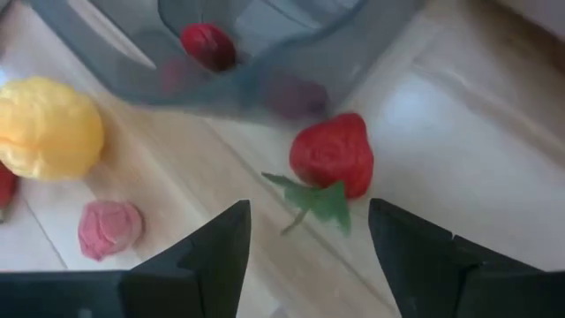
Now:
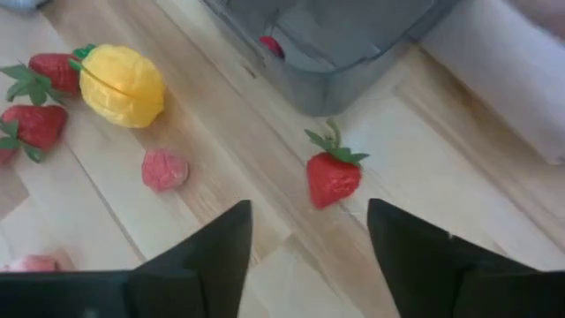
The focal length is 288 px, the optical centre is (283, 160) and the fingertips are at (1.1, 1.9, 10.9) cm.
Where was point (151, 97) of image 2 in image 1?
[70, 140]
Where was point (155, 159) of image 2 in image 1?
[87, 222]
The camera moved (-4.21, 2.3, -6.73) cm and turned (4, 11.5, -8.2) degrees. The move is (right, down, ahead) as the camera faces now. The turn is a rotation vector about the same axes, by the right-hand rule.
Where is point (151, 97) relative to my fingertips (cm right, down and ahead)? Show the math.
Same point in image 1: (70, 140)
Lens distortion: small
With the camera's turn undone = (70, 140) rotated by (-4, -11.5, 8.2) degrees = (-29, 118)
Shift in x = -29 - 151 = -180 px
Pixels from centre = -29 - 283 = -312 px
Depth = (focal length * move right - pixels from centre * move ahead) / shift = (288 * (-4.21) - (-312) * (-6.73)) / (-180) = (-1212.48 - 2099.76) / (-180) = -3312.24 / (-180) = 18.4 cm
Right of the camera = (x - centre x) * depth / focal length = (151 - 283) * 18.4 / 288 = -8.4 cm
Down from the camera = (y - centre y) * depth / focal length = (97 - 160) * 18.4 / 288 = -4.0 cm
Offset = (right, down, depth) - fingertips = (-8.4, -4.0, 18.4) - (1.1, 1.9, 10.9) = (-9.5, -5.9, 7.5) cm
Is that point where the fingertips would close? no
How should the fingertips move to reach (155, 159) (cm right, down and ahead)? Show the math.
Same point in image 1: (87, 222)
Lens distortion: small
With the camera's turn undone = (87, 222) rotated by (-4, -11.5, 8.2) degrees = (-27, 218)
Shift in x = -27 - 155 = -182 px
Pixels from centre = -27 - 283 = -310 px
Depth = (focal length * move right - pixels from centre * move ahead) / shift = (288 * (-4.21) - (-310) * (-6.73)) / (-182) = (-1212.48 - 2086.3) / (-182) = -3298.78 / (-182) = 18.1 cm
Right of the camera = (x - centre x) * depth / focal length = (155 - 283) * 18.1 / 288 = -8.0 cm
Down from the camera = (y - centre y) * depth / focal length = (159 - 160) * 18.1 / 288 = -0.1 cm
Offset = (right, down, depth) - fingertips = (-8.0, -0.1, 18.1) - (1.1, 1.9, 10.9) = (-9.1, -2.0, 7.2) cm
Is that point where the fingertips would close? no
